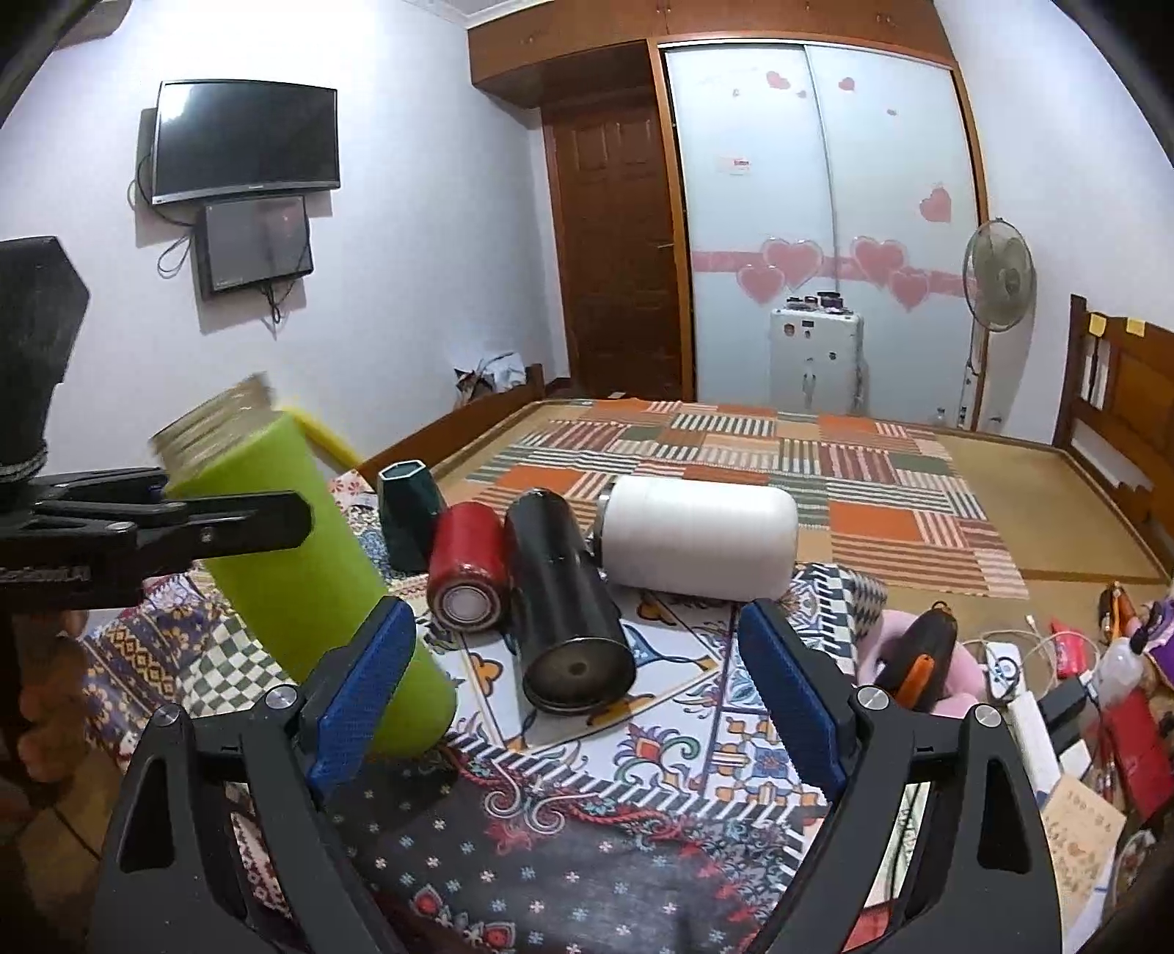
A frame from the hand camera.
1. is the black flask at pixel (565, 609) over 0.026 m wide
yep
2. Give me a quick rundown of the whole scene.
A bedroom seen from a gripper camera, with several bottles and cup-like containers on patterned cloths up front and a second gripper holding a green one at the left. Behind them is a low bed area with a patchwork cover, and loose small items are piled on the right. The back has a wooden door, a sliding wardrobe with heart decals and a fan, with a screen mounted on the left wall.
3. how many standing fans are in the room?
One
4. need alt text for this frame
Gripper jaws facing a group of colorful bottles and containers on patterned cloth in a bedroom.
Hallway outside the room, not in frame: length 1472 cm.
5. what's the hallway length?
1472 cm
